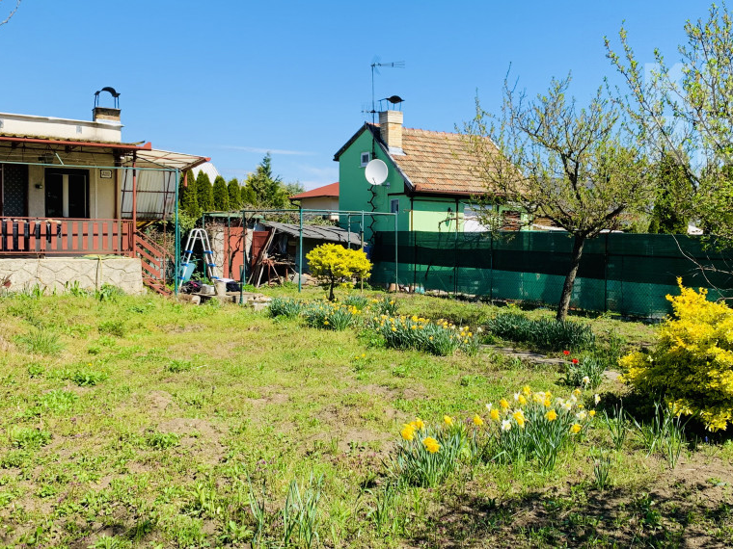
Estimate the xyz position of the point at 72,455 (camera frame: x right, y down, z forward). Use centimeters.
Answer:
(-250, 155, 563)

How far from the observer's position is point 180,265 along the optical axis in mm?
18737

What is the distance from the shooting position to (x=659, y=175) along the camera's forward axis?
31.9 ft

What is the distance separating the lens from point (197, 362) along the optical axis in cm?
930

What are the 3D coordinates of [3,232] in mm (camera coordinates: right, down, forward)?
(-8280, -962, 15174)

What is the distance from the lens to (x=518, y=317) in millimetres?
11358

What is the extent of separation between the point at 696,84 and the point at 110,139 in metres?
14.0

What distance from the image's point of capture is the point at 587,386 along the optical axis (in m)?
7.15

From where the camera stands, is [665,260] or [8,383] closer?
[8,383]

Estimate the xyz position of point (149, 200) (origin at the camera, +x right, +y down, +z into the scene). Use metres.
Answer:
(-6.40, -2.19, 19.35)

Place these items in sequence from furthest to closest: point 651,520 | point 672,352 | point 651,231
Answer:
point 651,231, point 672,352, point 651,520

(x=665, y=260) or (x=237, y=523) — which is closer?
(x=237, y=523)

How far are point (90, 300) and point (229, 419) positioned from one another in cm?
860

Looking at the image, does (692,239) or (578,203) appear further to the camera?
(692,239)

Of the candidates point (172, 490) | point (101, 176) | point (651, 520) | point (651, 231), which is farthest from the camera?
point (651, 231)

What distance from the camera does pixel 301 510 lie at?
387 centimetres

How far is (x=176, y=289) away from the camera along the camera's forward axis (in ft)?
51.1

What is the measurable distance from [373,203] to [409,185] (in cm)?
334

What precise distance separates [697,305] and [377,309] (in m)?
8.28

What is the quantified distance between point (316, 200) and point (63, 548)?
3553cm

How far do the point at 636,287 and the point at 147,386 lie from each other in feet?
35.2

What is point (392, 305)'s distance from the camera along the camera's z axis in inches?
534

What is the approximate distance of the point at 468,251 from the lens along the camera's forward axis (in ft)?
61.2
